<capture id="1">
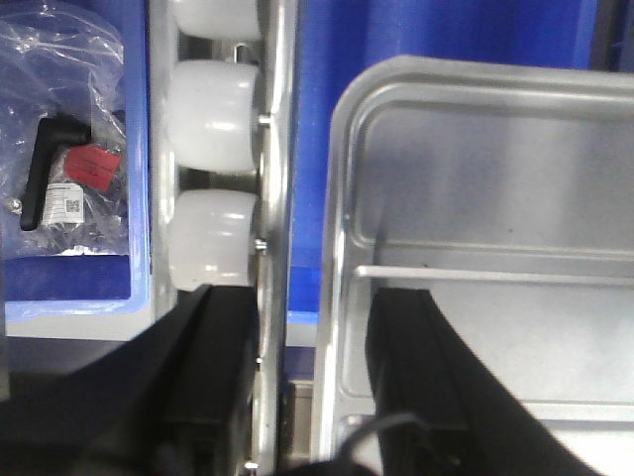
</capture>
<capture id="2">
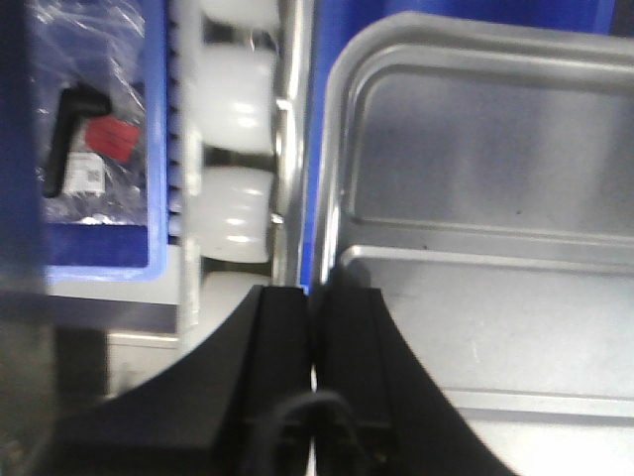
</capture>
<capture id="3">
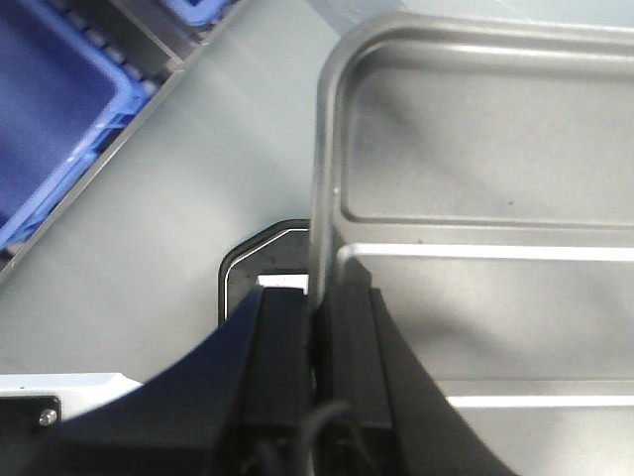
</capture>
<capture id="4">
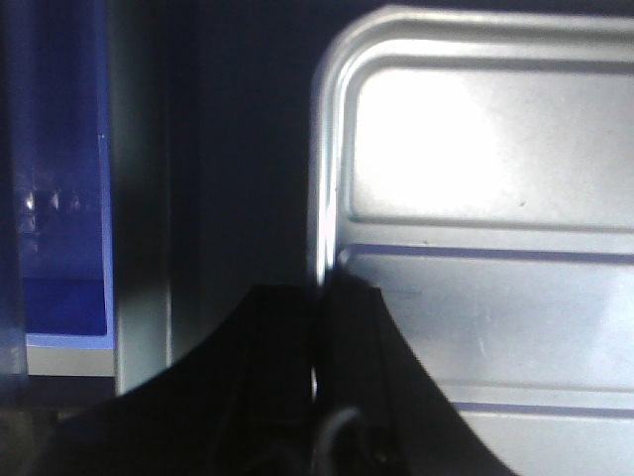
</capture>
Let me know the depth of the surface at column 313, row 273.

It's 11.2 cm away.

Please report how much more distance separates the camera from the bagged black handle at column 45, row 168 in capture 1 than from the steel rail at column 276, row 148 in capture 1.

The gap is 42.9 cm.

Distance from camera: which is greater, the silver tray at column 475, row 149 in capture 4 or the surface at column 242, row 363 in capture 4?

the silver tray at column 475, row 149 in capture 4

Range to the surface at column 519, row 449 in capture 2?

Maybe 14.4 cm.

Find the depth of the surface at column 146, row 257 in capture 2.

Around 57.6 cm.

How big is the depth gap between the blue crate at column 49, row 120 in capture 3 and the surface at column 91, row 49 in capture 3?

11.3 cm farther.

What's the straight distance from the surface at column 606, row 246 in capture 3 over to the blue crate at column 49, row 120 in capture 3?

Somewhere around 79.7 cm.

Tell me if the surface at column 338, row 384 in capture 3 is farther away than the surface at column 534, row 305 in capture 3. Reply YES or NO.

NO

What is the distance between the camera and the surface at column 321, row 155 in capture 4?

The depth is 10.6 cm.

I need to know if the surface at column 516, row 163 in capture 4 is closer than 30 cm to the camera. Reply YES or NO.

YES

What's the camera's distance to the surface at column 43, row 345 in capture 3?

Maybe 103.2 cm.

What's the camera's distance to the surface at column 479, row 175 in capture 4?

Roughly 11.7 cm.

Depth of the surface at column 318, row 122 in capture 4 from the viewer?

Its depth is about 10.7 cm.

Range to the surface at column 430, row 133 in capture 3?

Close to 13.5 cm.

